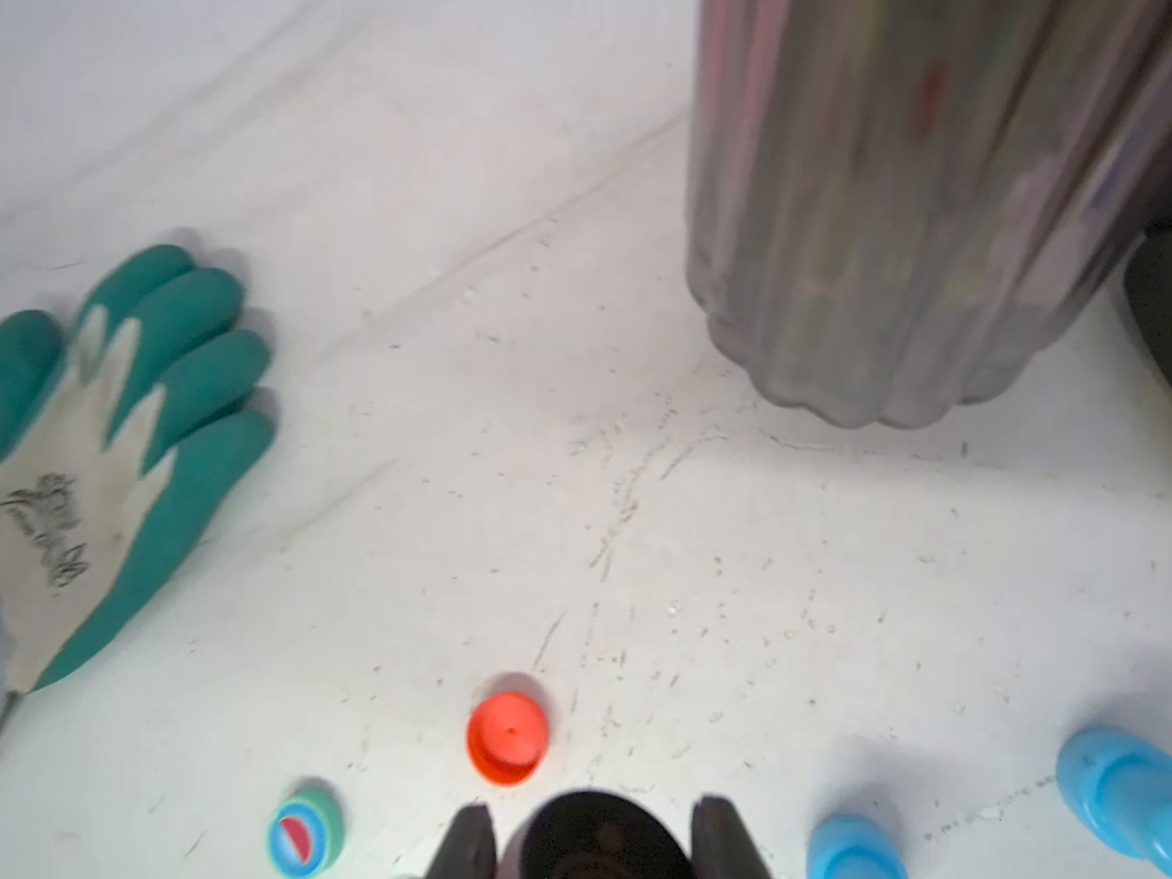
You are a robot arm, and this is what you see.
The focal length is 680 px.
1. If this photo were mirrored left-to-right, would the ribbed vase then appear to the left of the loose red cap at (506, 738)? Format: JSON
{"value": "yes"}
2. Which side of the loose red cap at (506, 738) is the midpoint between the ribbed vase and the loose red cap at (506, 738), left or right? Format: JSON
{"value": "right"}
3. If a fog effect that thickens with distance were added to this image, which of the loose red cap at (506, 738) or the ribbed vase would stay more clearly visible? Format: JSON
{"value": "the ribbed vase"}
